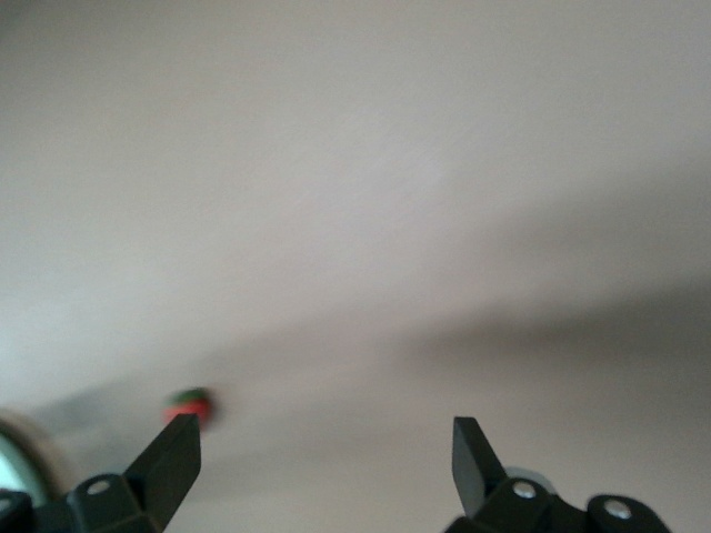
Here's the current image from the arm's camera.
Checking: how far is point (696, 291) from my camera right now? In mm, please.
~221 mm

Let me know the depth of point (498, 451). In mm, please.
~274 mm

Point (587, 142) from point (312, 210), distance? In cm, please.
~16.5 cm

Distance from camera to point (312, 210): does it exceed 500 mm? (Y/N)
N

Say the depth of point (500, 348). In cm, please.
~26.1 cm

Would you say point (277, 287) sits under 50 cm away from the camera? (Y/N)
Y

